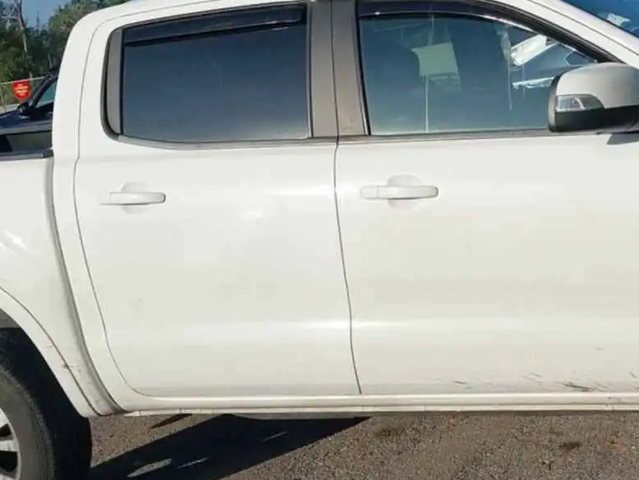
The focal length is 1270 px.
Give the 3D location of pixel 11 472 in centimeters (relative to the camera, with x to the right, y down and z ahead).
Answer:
(-118, 90, 506)

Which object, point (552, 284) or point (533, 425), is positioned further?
point (533, 425)

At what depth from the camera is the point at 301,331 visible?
4533 millimetres

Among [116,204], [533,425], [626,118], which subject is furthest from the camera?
[533,425]

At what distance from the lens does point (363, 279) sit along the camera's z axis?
14.4ft

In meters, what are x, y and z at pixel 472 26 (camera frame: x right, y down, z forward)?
(0.53, -0.74, 4.38)

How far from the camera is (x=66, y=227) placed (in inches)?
188

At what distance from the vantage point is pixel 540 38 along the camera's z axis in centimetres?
430

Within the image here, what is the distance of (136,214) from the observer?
4655 millimetres

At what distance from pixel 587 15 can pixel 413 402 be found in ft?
4.89

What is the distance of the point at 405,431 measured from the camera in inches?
226

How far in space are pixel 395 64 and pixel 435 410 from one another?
124 cm

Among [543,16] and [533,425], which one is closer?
[543,16]

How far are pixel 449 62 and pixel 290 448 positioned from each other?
216 centimetres

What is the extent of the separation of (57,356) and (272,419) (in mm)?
1352

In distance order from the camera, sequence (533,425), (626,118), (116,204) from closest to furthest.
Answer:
1. (626,118)
2. (116,204)
3. (533,425)

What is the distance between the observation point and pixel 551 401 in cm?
432

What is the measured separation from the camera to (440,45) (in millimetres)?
4423

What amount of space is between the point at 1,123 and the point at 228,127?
352 inches

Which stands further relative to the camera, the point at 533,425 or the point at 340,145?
the point at 533,425

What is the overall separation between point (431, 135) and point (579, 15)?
0.65 m

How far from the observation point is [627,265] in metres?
4.03

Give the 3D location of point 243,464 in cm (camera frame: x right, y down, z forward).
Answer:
(-33, 100, 567)
